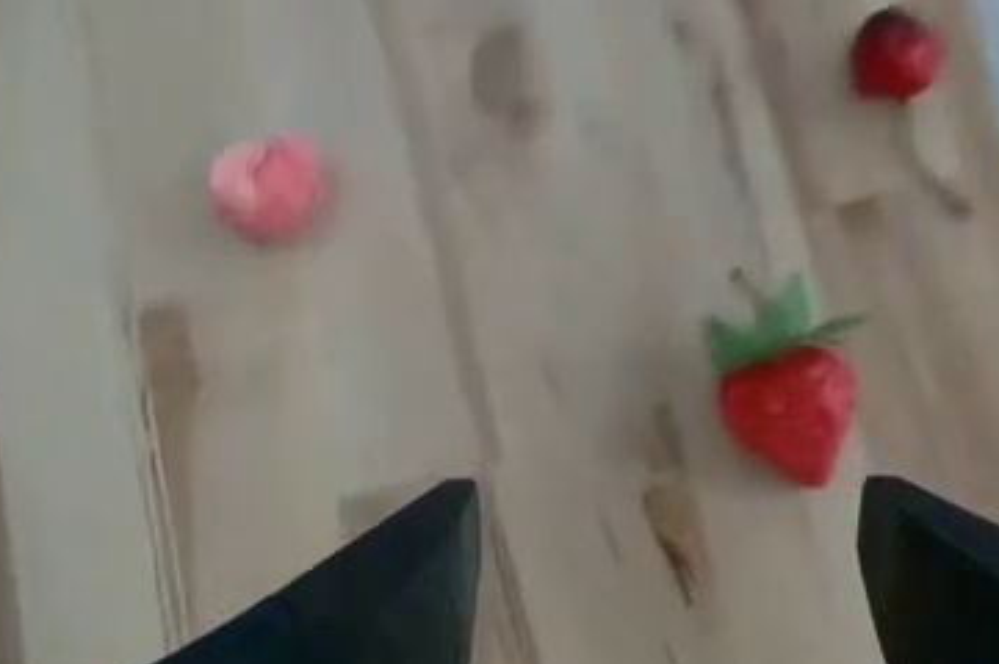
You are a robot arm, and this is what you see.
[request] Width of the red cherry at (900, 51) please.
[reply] 2.2 cm wide.
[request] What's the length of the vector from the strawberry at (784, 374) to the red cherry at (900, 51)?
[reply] Best guess: 8.7 cm.
